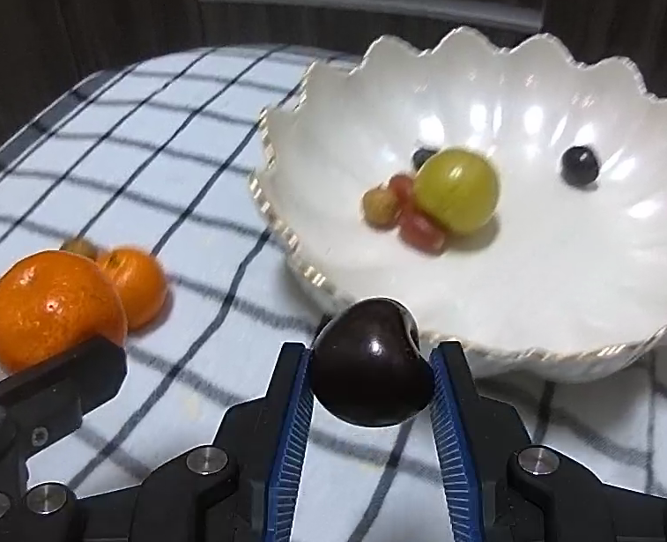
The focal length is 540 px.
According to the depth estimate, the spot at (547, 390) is 24 centimetres from the camera.
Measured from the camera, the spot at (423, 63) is 37 centimetres away.
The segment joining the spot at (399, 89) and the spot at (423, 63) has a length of 3 centimetres.
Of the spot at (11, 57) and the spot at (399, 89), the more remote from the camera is the spot at (11, 57).
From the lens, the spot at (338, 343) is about 11 centimetres away.
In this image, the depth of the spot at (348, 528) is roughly 21 centimetres.
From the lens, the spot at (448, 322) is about 27 centimetres away.
